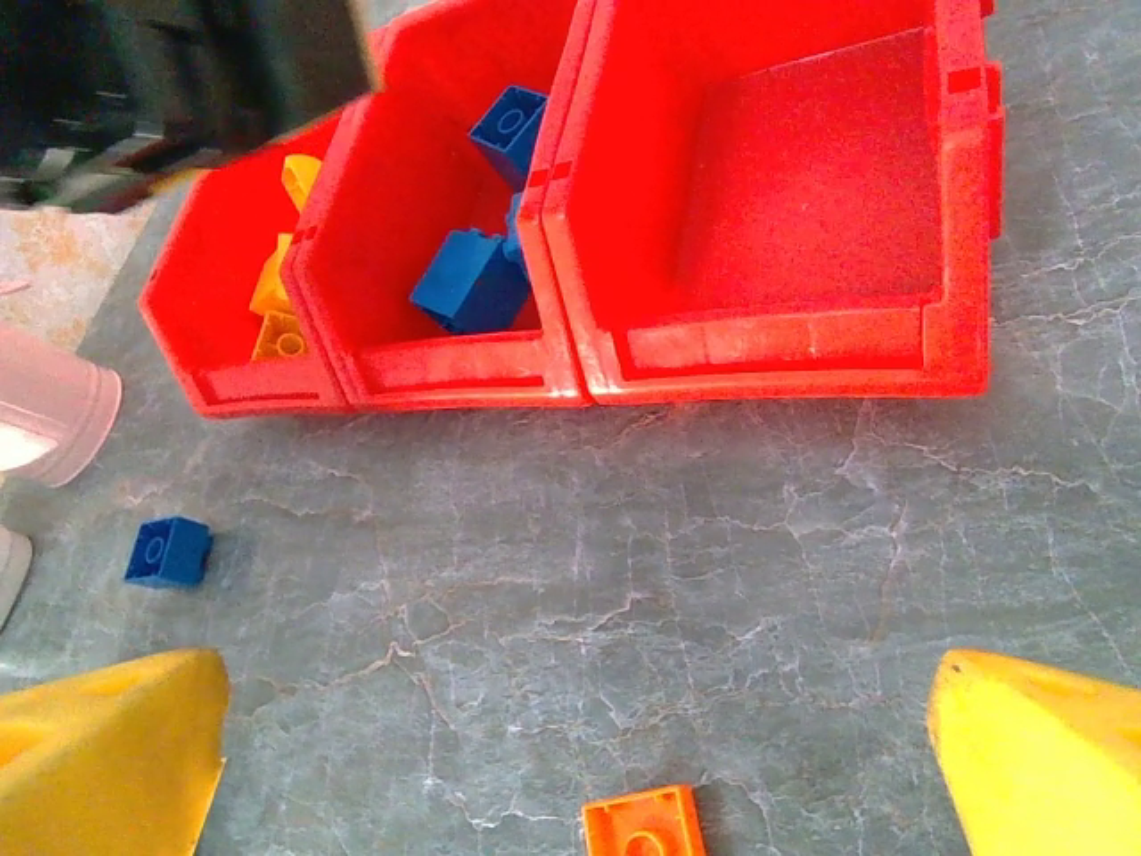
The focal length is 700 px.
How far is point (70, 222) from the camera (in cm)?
61.3
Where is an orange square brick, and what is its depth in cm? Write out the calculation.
Location: (651, 821)
Edges: (583, 820), (697, 820)
Size in pixels = 697 − 583 = 114 px
Real size ≈ 3.4 cm
Distance = focal length × real size ÷ size in pixels = 700 × 3.4 ÷ 114 = 20.9 cm
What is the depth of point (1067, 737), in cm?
6.9
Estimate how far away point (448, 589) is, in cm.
27.8
